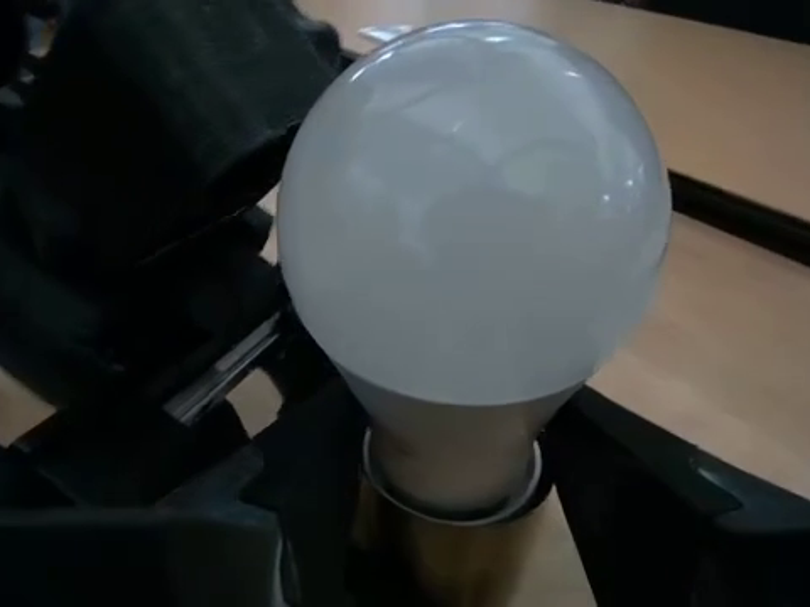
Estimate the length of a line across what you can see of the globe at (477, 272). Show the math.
Physical size ≈ 4.9 cm
Edge pixels: (287, 163), (612, 350)
Size in the image = √((612 - 287)² + (350 - 163)²) = 375 px
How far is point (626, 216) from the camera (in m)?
0.067
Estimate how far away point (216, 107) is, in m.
0.090
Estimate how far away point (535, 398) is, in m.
0.070
